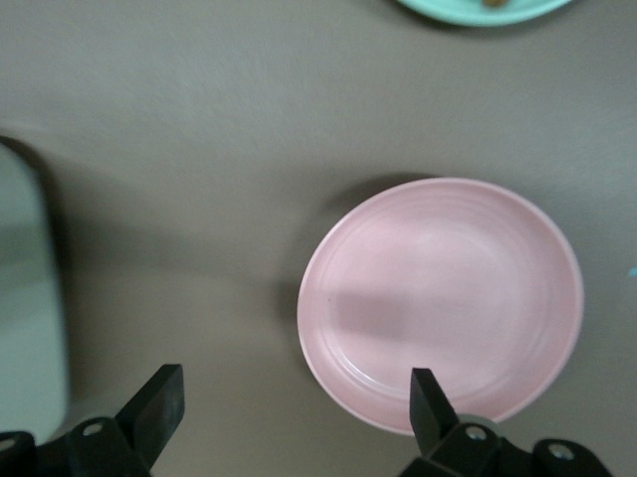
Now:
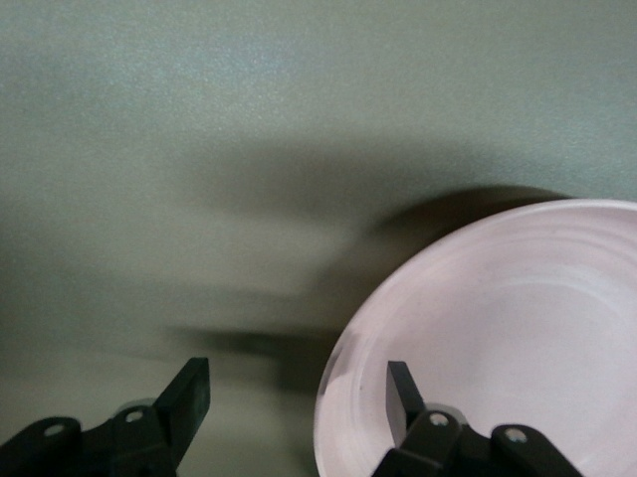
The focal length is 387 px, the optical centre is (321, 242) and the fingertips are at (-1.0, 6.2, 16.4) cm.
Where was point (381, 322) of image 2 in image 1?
[335, 258]
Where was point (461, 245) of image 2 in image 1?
[383, 206]
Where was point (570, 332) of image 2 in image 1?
[459, 263]
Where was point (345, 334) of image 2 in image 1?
[310, 267]
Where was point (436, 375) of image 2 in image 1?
[375, 292]
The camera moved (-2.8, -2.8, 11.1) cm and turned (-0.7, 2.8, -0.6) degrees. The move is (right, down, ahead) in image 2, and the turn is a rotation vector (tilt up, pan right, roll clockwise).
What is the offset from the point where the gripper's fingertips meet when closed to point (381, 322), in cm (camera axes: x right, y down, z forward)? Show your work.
Match in image 1: (335, 258)
Lens distortion: small
Without the rotation = (335, 258) rotated by (0.7, -2.8, 0.6) degrees = (316, 253)
Disparity in y = 253 − 322 = -69 px
Pixels from centre = 253 − 242 = 11 px
Depth = (focal length × move down − pixels from centre × move ahead) / disparity = (387 × (-2.8) − 11 × 11.1) / (-69) = (-1083.6 − 122.1) / (-69) = -1205.7 / (-69) = 17.5 cm
Right of the camera = (x − centre x) × depth / focal length = (381 − 321) × 17.5 / 387 = 2.7 cm
Down from the camera = (y − centre y) × depth / focal length = (322 − 242) × 17.5 / 387 = 3.6 cm
Offset = (right, down, depth) − fingertips = (2.7, 3.6, 17.5) − (-1.0, 6.2, 16.4) = (3.7, -2.6, 1.1) cm
Between the fingers? no
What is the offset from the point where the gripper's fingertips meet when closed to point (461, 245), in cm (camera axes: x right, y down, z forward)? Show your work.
Match in image 1: (383, 206)
Lens distortion: small
Without the rotation = (383, 206) rotated by (0.7, -2.8, 0.6) degrees = (364, 202)
Disparity in x = 364 − 461 = -97 px
Pixels from centre = 364 − 321 = 43 px
Depth = (focal length × move right − pixels from centre × move ahead) / disparity = (387 × (-2.8) − 43 × 11.1) / (-97) = (-1083.6 − 477.3) / (-97) = -1560.9 / (-97) = 16.1 cm
Right of the camera = (x − centre x) × depth / focal length = (461 − 321) × 16.1 / 387 = 5.8 cm
Down from the camera = (y − centre y) × depth / focal length = (245 − 242) × 16.1 / 387 = 0.1 cm
Offset = (right, down, depth) − fingertips = (5.8, 0.1, 16.1) − (-1.0, 6.2, 16.4) = (6.8, -6.1, -0.3) cm
Between the fingers? no
